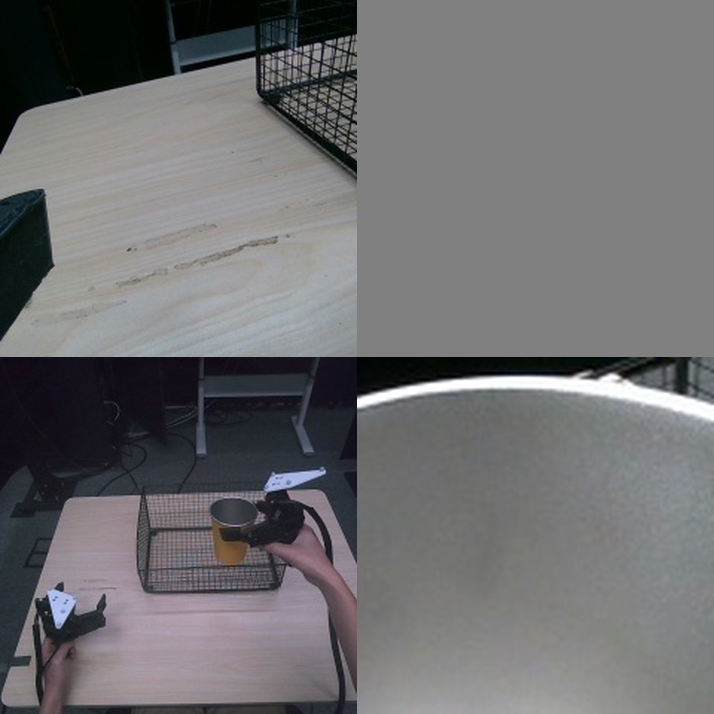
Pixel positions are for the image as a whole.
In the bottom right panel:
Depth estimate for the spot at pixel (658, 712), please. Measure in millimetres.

114

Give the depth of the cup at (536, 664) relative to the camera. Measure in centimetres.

12.6

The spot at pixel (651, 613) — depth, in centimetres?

11.2

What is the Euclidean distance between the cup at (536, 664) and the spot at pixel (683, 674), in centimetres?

2.8

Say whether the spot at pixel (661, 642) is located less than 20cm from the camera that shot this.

Yep

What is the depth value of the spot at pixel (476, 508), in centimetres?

11.4

